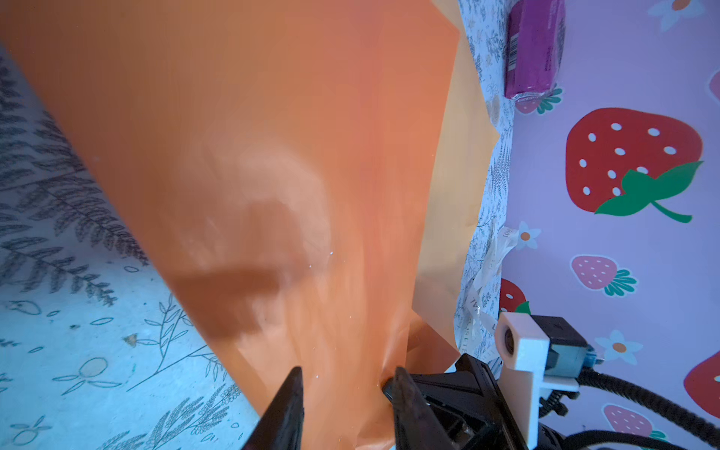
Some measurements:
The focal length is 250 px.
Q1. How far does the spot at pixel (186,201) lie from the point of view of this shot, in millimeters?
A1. 124

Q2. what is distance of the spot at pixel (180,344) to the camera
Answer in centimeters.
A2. 13.2

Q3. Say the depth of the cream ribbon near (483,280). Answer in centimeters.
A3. 45.4

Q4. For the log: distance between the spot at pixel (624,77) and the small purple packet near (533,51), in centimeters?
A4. 19.3

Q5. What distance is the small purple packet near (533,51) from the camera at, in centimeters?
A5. 39.5

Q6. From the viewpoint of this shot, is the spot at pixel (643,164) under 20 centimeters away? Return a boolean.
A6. False

